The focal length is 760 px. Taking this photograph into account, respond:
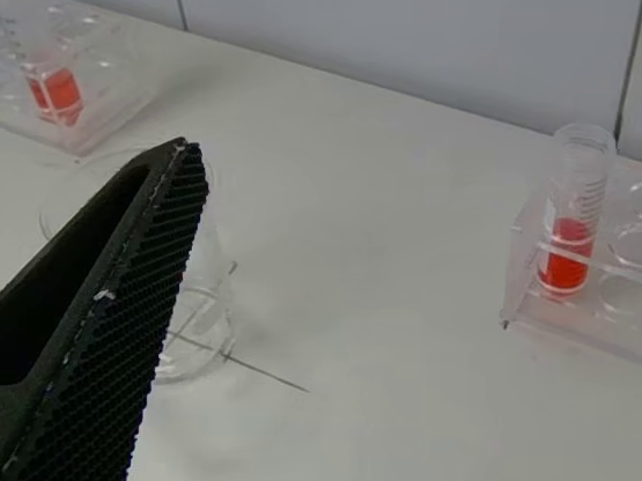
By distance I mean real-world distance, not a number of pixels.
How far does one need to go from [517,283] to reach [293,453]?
0.150m

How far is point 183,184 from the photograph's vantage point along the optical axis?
11.3cm

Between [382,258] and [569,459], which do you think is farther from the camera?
[382,258]

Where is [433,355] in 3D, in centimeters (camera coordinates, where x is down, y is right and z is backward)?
(6.3, 6.3, -41.5)

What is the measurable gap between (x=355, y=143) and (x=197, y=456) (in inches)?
9.95

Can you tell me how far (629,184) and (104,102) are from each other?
385mm

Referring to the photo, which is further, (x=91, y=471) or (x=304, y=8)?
(x=304, y=8)

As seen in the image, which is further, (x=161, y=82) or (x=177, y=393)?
(x=161, y=82)

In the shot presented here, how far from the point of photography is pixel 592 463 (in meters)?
0.360

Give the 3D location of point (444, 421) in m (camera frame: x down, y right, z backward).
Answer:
(0.092, 0.064, -0.386)

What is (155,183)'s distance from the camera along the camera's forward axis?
108 millimetres

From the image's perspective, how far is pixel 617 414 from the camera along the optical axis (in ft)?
1.236

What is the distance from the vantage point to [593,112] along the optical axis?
52.5 cm

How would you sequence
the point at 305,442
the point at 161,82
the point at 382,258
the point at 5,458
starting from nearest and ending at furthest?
the point at 5,458 < the point at 305,442 < the point at 382,258 < the point at 161,82

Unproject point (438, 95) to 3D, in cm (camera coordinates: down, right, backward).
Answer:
(-11.6, 9.6, -59.1)

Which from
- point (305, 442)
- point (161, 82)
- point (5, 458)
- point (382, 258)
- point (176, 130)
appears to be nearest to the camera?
point (5, 458)

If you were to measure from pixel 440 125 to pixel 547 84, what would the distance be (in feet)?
0.279

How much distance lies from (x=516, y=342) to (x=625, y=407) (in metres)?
0.067

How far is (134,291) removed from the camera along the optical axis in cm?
9.7

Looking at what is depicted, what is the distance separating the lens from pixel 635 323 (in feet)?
1.312

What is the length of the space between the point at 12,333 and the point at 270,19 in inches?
22.85

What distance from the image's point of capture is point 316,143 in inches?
21.84

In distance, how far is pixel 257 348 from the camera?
0.431 metres
